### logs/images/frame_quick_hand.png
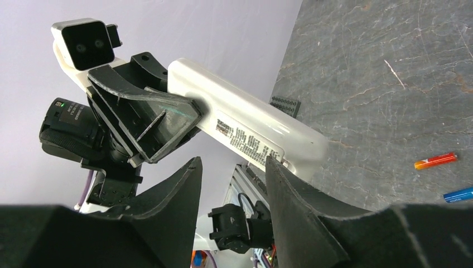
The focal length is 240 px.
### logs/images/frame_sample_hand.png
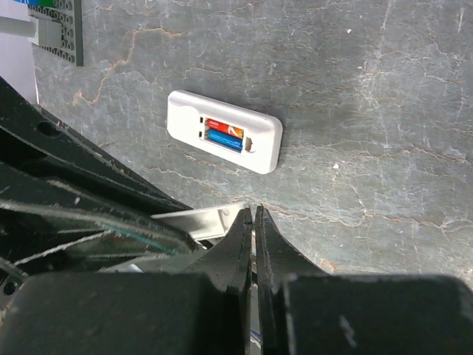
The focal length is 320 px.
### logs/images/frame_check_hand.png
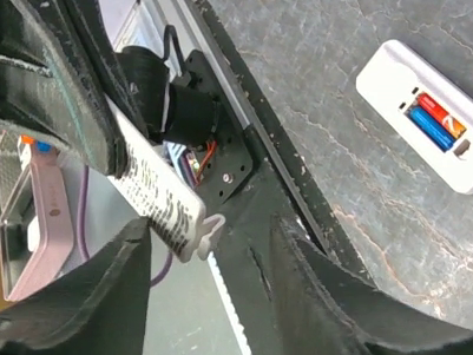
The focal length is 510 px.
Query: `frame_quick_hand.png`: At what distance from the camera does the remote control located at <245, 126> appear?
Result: 165 mm
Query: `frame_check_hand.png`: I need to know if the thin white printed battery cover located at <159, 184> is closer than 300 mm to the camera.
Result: yes
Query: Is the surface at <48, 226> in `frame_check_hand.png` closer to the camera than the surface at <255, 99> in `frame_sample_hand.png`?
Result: no
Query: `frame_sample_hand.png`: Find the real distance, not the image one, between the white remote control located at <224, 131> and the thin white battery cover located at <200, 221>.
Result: 144 mm
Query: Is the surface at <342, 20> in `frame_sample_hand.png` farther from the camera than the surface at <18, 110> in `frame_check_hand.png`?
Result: yes
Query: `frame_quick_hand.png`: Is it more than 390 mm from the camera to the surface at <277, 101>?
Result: yes
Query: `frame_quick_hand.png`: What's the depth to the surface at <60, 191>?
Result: 683 mm
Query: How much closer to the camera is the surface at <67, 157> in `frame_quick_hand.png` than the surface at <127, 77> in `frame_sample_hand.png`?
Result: 98 mm
